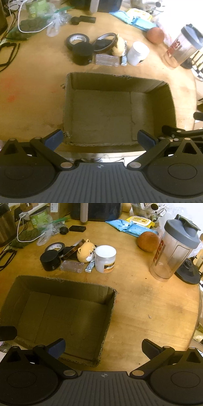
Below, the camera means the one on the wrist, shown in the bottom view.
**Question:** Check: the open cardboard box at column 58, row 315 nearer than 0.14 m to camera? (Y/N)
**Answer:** N

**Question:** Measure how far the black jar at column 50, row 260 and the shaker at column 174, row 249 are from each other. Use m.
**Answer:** Around 0.315 m

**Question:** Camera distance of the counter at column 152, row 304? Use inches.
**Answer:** Around 11.1 in

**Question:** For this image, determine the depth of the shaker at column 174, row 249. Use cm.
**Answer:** Around 20.9 cm

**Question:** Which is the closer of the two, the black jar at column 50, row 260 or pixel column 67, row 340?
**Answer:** Pixel column 67, row 340

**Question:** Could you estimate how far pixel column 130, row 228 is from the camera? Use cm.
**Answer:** Around 39.4 cm

